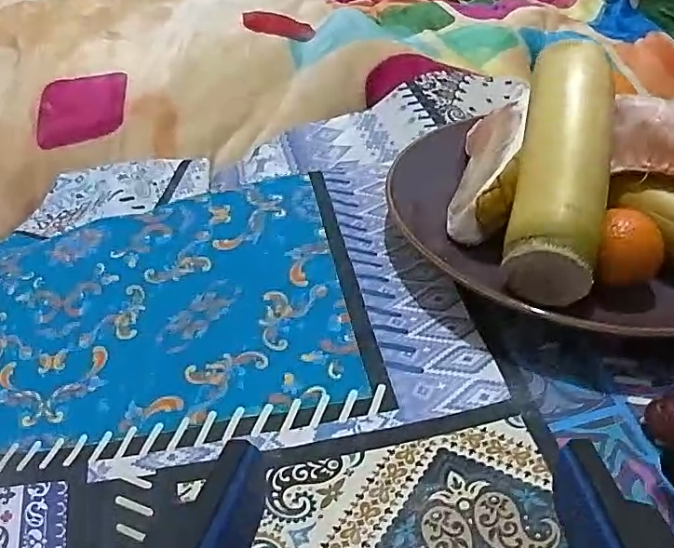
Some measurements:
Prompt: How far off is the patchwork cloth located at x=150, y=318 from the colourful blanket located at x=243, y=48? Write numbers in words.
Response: fifteen inches

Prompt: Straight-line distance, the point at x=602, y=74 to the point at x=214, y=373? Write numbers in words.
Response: eight inches

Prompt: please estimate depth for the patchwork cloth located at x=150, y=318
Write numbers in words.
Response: nine inches

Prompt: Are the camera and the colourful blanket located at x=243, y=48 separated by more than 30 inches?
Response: no

